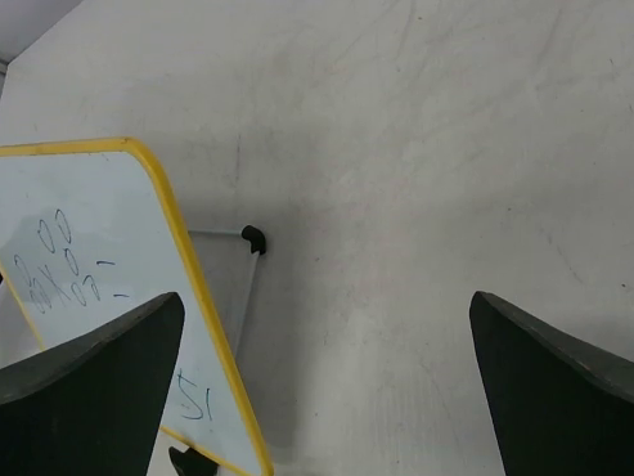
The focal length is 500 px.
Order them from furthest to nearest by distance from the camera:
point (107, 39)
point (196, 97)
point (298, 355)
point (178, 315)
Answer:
point (107, 39), point (196, 97), point (298, 355), point (178, 315)

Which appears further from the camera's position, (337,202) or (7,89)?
(7,89)

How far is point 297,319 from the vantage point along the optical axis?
0.331m

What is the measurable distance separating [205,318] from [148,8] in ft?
1.586

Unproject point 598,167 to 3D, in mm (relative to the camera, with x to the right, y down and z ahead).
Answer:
(135, -34, 236)

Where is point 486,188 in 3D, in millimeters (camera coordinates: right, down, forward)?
(92, -27, 270)

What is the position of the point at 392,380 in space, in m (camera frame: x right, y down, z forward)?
(0.042, 0.079, 0.277)

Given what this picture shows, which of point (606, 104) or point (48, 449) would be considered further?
point (606, 104)

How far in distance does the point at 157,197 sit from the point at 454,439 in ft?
0.602

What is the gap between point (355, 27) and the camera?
366 millimetres

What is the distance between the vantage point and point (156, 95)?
1.715 feet

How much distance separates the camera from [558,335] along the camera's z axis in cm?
10.8

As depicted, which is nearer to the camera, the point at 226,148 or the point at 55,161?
the point at 55,161

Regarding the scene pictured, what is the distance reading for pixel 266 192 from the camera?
38.0 centimetres

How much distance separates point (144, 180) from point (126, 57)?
1.457ft

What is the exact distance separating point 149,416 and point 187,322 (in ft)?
0.429

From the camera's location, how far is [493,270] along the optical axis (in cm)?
25.6

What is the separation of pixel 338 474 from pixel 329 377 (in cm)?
5.4

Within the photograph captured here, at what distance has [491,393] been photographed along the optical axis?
13.1 cm

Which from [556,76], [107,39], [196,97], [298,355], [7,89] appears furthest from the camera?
[7,89]

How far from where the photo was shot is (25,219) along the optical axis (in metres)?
0.337

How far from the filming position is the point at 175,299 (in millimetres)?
142

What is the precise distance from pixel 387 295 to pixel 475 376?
0.068 m
